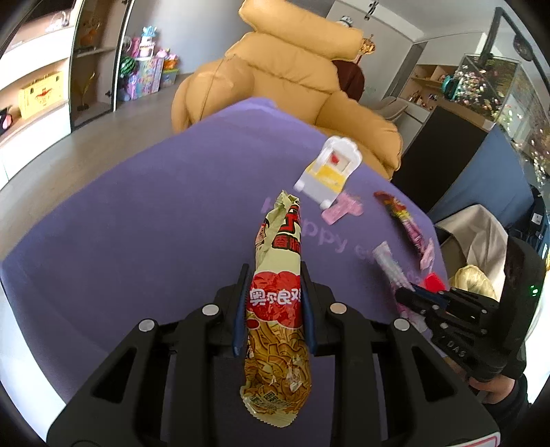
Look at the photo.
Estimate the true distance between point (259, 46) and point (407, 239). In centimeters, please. roughly 93.5 centimeters
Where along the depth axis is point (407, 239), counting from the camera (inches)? That's 12.8 inches.
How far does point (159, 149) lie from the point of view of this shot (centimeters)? I'd say 21.8 centimeters.
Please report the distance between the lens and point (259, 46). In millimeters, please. It's roughly 702 millimeters from the lens.
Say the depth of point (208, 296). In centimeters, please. Roughly 14.4 centimeters.
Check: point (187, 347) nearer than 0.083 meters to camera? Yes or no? yes
